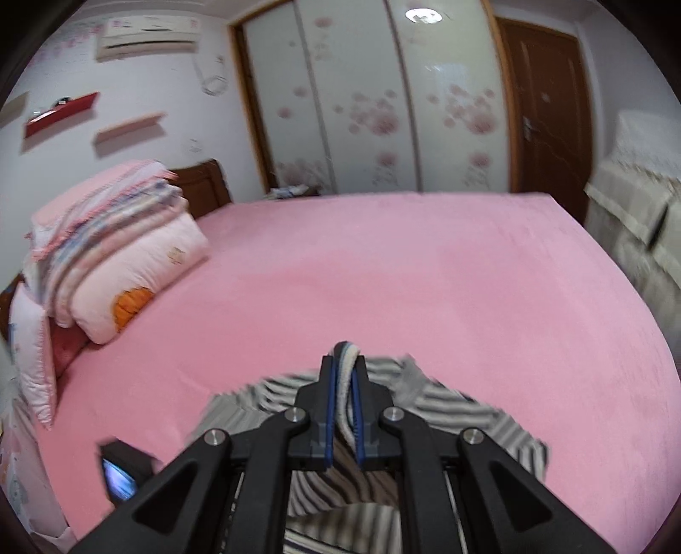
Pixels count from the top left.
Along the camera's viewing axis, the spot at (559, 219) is 716 millimetres out.
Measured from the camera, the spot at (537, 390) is 286 millimetres away.
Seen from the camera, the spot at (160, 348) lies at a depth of 537 millimetres.
